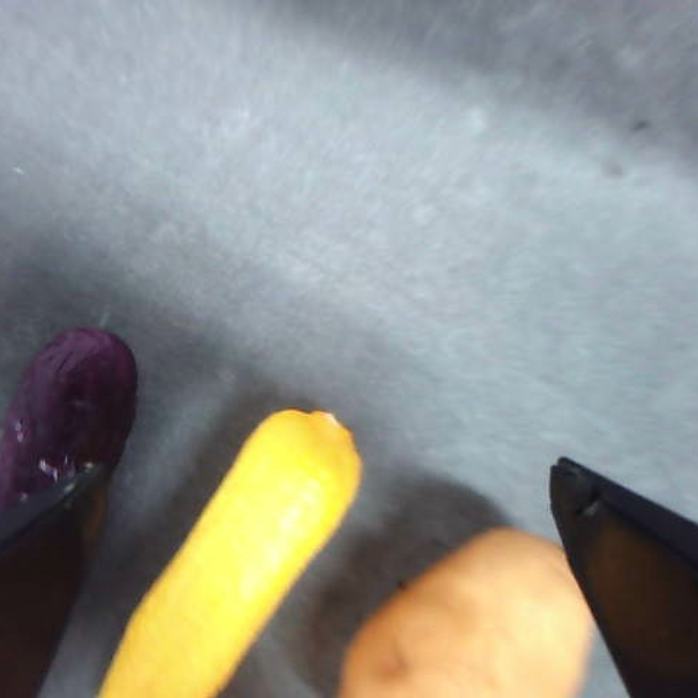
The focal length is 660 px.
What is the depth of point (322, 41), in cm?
30.4
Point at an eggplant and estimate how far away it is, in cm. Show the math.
Position in the image: (67, 415)
Edge pixels: (8, 412), (121, 453)
Size in the image = sqrt((121 - 8)^2 + (453 - 412)^2) = 120 px
Physical size: about 4.3 cm
Distance from the camera = focal length * physical size / size in the image = 660 * 4.3 / 120 = 23.6 cm
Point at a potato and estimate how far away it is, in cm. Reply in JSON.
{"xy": [471, 617], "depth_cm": 5.7}
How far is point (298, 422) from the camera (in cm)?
23.8
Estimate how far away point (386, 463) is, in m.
0.265
